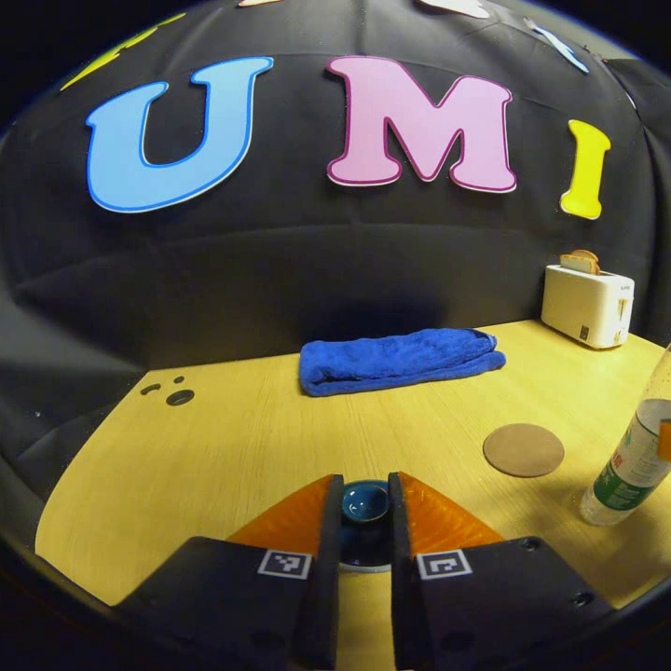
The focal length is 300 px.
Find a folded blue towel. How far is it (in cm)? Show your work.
Pixel: (400, 359)
Endpoints: (298, 371), (496, 349)
Size in the image = √((496 − 298)² + (371 − 349)²) = 199 px
True size ≈ 34.4 cm
Distance = focal length × true size ÷ size in the image = 300 × 34.4 ÷ 199 = 51.9 cm
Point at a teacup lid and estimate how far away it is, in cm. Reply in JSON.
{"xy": [364, 499], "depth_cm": 11.7}
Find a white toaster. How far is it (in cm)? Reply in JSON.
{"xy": [587, 303], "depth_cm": 48.7}
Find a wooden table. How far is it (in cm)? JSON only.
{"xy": [227, 447], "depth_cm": 33.8}
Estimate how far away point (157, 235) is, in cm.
38.0
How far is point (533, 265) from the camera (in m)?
0.580
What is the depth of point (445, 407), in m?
0.404
